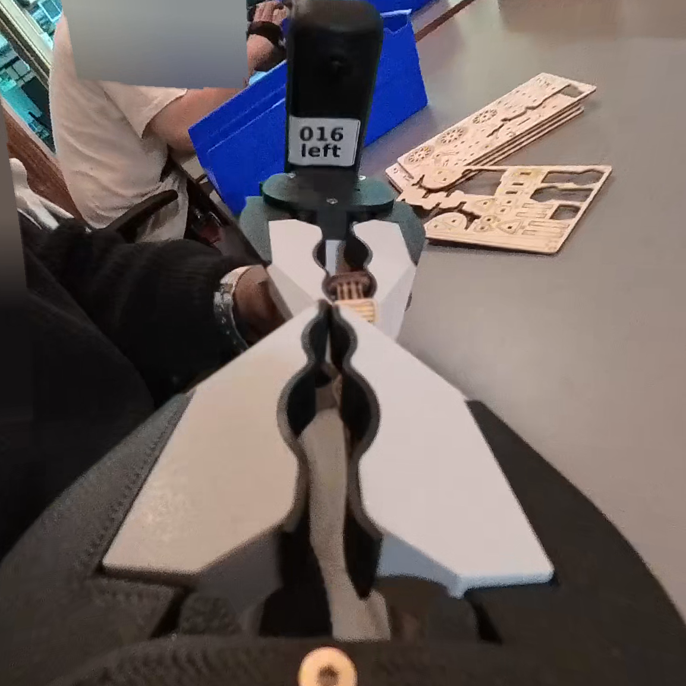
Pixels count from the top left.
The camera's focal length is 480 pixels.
> Is the spot at pixel (598, 389) farther from the camera than the spot at pixel (438, 364)? (yes/no)
no
> How far into the scene is the spot at pixel (79, 413), counting from the camera in centimeters?
27.7 centimetres
> Range to the spot at pixel (361, 617) in centimeters?
21.8 centimetres
> From the camera, how far is the spot at pixel (163, 123) in centimeters?
99.9 centimetres
> how much deeper in the frame is the spot at pixel (153, 251) than the spot at pixel (266, 362)
In centimeters, please.
29.8 centimetres
